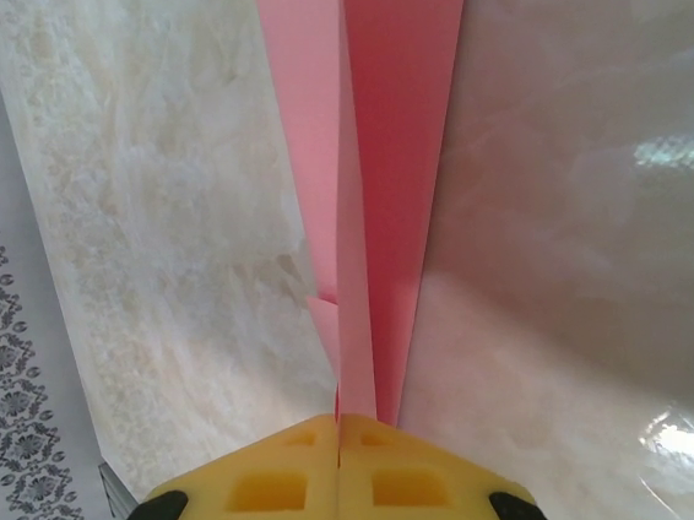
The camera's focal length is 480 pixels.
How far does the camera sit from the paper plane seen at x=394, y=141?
approximately 0.112 m
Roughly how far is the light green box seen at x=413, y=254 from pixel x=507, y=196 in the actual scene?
can't see any light green box
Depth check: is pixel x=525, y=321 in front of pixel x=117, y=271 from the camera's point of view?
yes
